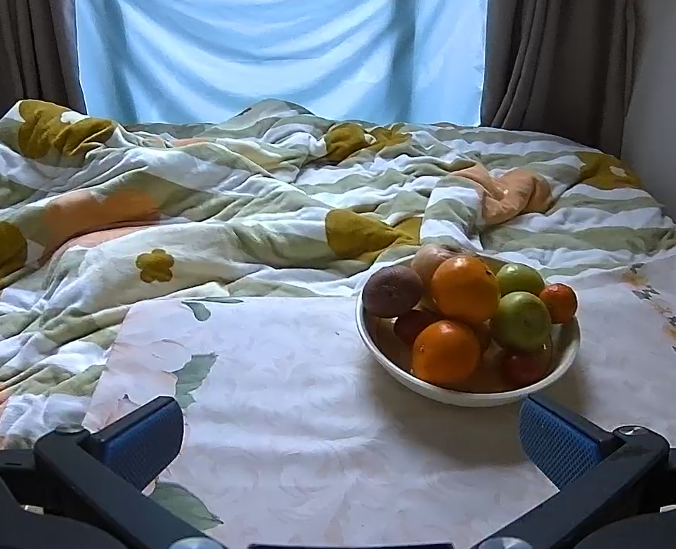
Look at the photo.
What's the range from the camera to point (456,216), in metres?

0.921 m.

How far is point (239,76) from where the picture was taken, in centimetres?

155.9 cm.

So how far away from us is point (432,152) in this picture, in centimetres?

123.7 cm.

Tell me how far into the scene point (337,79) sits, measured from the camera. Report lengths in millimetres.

1583 mm.

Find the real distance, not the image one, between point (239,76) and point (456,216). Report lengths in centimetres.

97.8 cm.

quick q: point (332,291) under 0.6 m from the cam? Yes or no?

No.

